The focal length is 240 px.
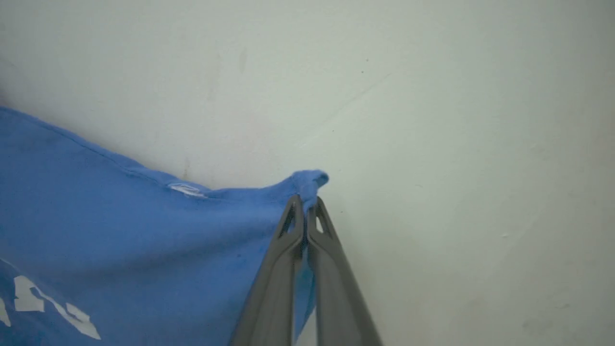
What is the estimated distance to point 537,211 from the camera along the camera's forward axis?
140 millimetres

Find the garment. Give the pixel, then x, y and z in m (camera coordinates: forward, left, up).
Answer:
(144, 230), at (0.155, 0.107, -0.039)

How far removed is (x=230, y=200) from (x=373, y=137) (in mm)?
99

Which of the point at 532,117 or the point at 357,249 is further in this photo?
the point at 357,249

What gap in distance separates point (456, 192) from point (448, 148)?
0.029m

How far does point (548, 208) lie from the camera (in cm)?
13.8

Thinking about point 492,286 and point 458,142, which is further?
point 492,286

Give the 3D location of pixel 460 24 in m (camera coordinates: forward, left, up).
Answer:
(0.115, -0.078, 0.074)

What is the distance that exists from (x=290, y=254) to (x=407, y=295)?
15.5cm

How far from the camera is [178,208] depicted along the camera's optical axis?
0.158m

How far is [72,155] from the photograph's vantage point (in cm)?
16.1

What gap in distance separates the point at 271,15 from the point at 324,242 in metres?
0.134

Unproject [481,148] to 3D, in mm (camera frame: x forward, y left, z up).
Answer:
(131, -99, 13)

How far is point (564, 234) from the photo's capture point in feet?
0.471

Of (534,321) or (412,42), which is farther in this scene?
(534,321)

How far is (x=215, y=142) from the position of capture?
0.151m

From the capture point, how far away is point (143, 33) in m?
0.149

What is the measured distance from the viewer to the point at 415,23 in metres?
0.122
